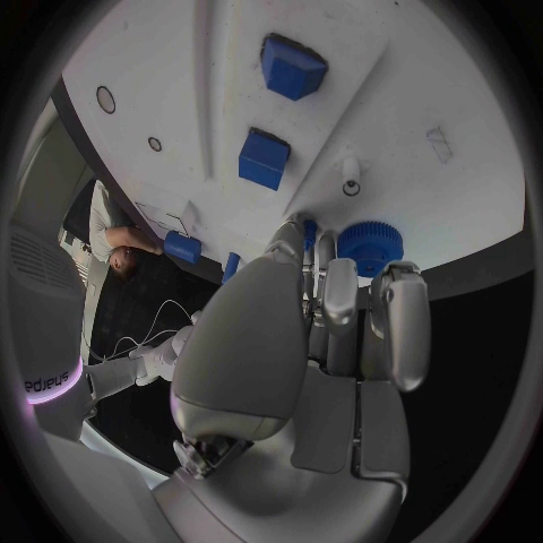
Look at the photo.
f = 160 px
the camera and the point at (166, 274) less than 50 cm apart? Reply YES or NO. NO
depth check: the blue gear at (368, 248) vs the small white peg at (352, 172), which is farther the blue gear
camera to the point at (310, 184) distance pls 9 cm
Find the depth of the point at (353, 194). 7 cm
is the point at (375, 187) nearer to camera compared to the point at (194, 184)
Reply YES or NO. YES
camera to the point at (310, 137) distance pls 6 cm
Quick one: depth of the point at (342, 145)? 6 cm
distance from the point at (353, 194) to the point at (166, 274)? 135 cm
